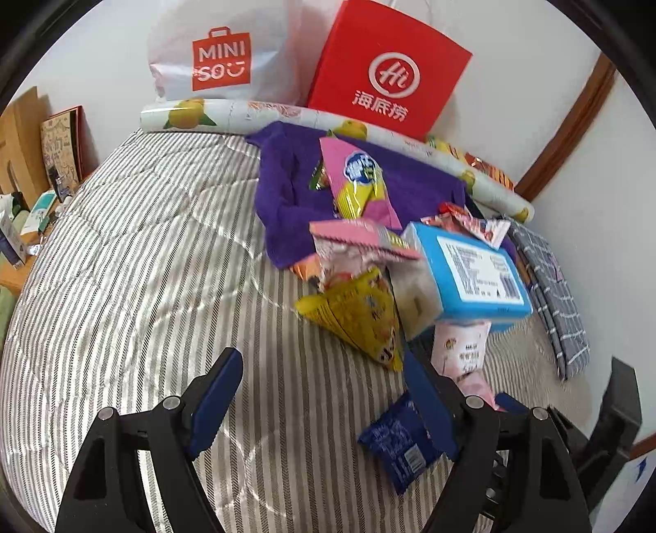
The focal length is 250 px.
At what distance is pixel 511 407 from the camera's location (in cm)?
16.9

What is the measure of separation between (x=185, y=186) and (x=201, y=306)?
15.2 cm

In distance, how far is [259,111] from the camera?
0.927 feet

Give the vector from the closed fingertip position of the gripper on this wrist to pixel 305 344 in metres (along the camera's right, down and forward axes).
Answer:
(-0.013, 0.008, 0.046)

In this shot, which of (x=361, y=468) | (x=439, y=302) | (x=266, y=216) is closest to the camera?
(x=361, y=468)

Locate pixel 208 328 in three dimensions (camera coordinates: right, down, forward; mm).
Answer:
(-79, 30, 160)

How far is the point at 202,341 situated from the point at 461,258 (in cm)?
21.5

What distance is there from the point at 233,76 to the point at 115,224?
0.849 ft

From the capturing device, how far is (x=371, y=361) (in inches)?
7.16

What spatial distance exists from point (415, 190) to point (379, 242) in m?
0.271

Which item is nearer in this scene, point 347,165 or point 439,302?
point 439,302

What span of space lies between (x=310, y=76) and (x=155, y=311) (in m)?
0.450

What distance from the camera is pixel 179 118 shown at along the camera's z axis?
10.12 inches

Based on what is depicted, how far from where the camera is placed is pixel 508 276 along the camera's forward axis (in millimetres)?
212

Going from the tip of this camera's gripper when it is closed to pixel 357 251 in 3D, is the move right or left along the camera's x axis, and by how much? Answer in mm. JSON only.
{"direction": "right", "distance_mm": 21}

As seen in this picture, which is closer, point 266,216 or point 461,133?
point 266,216

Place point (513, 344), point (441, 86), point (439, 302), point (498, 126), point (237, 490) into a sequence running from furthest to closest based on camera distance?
point (498, 126), point (441, 86), point (513, 344), point (439, 302), point (237, 490)

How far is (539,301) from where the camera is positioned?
311mm

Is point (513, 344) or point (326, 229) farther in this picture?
point (513, 344)

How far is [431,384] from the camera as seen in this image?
0.272ft

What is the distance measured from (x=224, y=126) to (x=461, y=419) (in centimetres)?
39.8

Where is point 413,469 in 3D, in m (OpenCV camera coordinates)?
(0.061, 0.125, 0.129)

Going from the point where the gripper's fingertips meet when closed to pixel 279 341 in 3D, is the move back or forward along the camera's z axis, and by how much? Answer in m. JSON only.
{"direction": "forward", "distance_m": 0.041}

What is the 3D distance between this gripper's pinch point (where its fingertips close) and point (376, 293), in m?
0.048

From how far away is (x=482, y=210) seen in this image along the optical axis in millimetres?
447

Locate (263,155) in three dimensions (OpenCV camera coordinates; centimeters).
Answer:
(-6.0, -13.0, 22.5)

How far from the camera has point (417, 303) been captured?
0.191 metres
